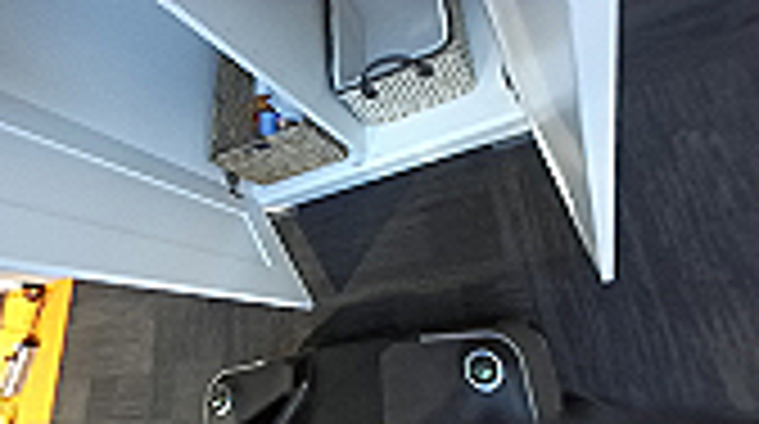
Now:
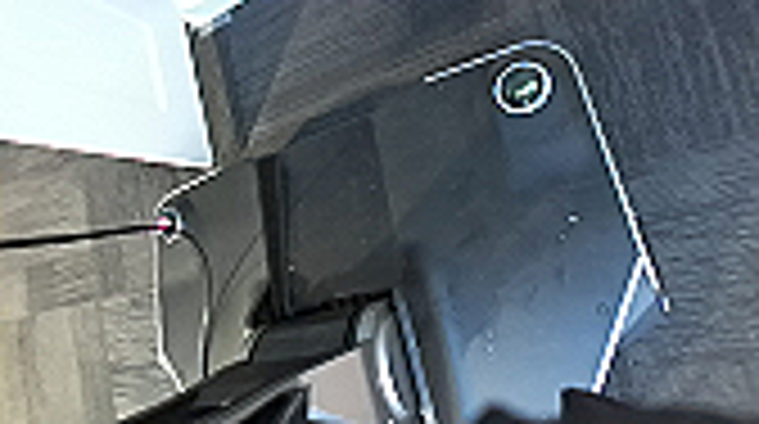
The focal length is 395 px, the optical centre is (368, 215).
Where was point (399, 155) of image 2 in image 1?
[395, 394]
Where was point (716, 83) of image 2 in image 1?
[666, 353]
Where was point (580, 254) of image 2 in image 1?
out of view
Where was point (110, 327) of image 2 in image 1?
out of view
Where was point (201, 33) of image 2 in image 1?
[273, 219]
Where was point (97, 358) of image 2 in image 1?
out of view
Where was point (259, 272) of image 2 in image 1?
out of view
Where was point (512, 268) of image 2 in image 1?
out of view
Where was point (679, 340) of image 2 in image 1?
out of view
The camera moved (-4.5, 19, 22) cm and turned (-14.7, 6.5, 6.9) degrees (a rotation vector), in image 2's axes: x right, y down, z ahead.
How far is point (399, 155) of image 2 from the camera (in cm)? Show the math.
Match in image 1: (395, 394)
Lens distortion: small
Without the rotation = (395, 394) rotated by (14.7, -6.5, -6.9) degrees = (363, 281)
Disparity in y = 281 - 155 = 126 px
Pixels from centre = 281 - 215 = 66 px
Depth = (focal length × move down - pixels from centre × move ahead) / disparity = (395 × 19 - 66 × 22) / 126 = (7505 - 1452) / 126 = 6053 / 126 = 48.0 cm
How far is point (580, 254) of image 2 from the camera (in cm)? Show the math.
Match in image 1: out of view, so can't triangulate
Depth by eye ≈ 38.1 cm
